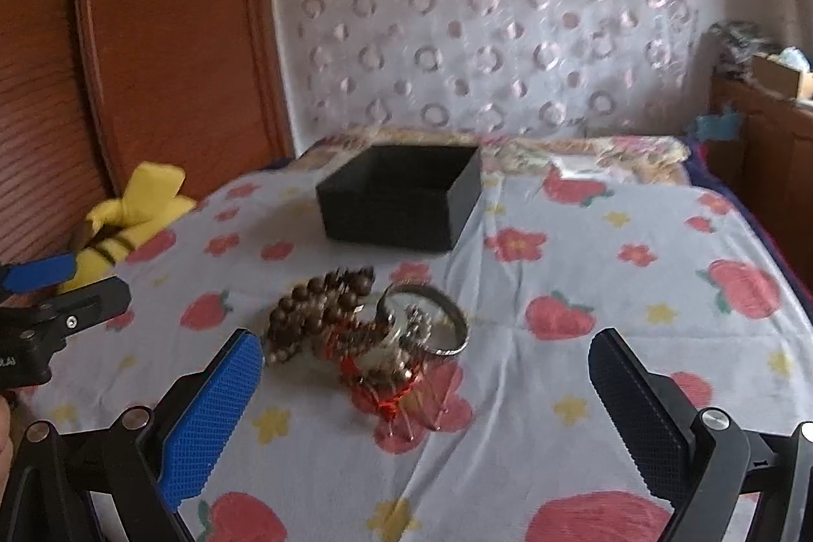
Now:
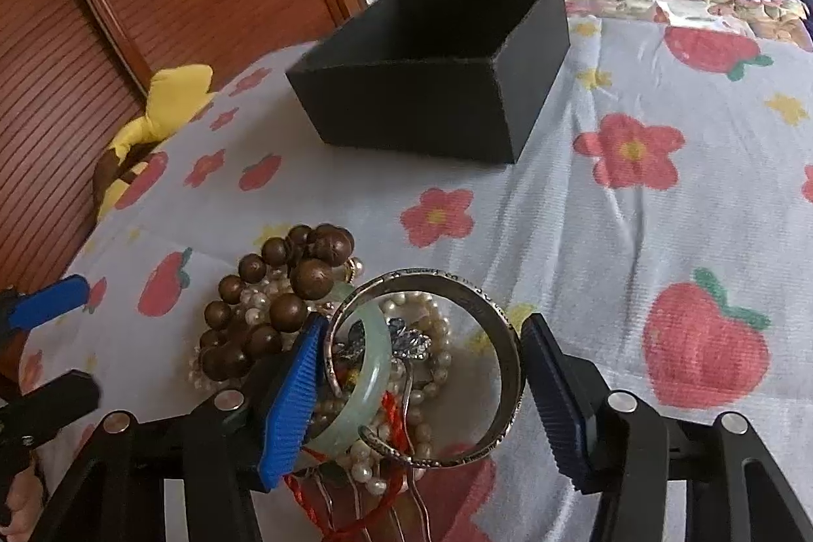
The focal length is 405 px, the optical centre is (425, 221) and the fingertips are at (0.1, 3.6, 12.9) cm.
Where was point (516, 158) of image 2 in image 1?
[452, 248]
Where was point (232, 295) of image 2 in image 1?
[290, 307]
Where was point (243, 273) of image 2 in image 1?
[295, 296]
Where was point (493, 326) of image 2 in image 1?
[452, 310]
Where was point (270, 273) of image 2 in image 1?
[314, 297]
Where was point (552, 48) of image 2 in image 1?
[474, 191]
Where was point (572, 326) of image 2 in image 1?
[489, 312]
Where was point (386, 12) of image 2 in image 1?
[368, 160]
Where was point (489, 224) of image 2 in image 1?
[440, 277]
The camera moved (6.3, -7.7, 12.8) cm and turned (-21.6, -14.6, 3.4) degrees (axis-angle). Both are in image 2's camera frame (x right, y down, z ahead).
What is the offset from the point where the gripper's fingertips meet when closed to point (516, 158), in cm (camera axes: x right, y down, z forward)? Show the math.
Same point in image 1: (452, 248)
Lens distortion: small
Corrected for the turn = (452, 248) rotated by (21.6, 14.6, -3.4) degrees = (562, 82)
Parallax in y = 82 - 158 = -76 px
Pixels from centre = 82 - 221 = -139 px
Depth = (focal length * move down - pixels from centre * move ahead) / parallax = (405 * (-7.7) - (-139) * 12.8) / (-76) = (-3118.5 - (-1779.2)) / (-76) = -1339.3 / (-76) = 17.6 cm
Right of the camera = (x - centre x) * depth / focal length = (516 - 425) * 17.6 / 405 = 4.0 cm
Down from the camera = (y - centre y) * depth / focal length = (158 - 221) * 17.6 / 405 = -2.7 cm
From the fingertips = (right, down, depth) - fingertips = (4.0, -2.7, 17.6) - (0.1, 3.6, 12.9) = (3.9, -6.3, 4.7) cm
Between the fingers? no
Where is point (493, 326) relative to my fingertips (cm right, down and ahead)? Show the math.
Same point in image 1: (452, 310)
Lens distortion: small
Corrected for the turn = (452, 310) rotated by (21.6, 14.6, -3.4) degrees = (561, 150)
Parallax in y = 150 - 326 = -176 px
Pixels from centre = 150 - 221 = -71 px
Depth = (focal length * move down - pixels from centre * move ahead) / parallax = (405 * (-7.7) - (-71) * 12.8) / (-176) = (-3118.5 - (-908.8)) / (-176) = -2209.7 / (-176) = 12.6 cm
Right of the camera ≈ 2.2 cm
Down from the camera ≈ 3.4 cm
From the fingertips = (right, down, depth) - fingertips = (2.2, 3.4, 12.6) - (0.1, 3.6, 12.9) = (2.1, -0.2, -0.3) cm
Between the fingers? maybe
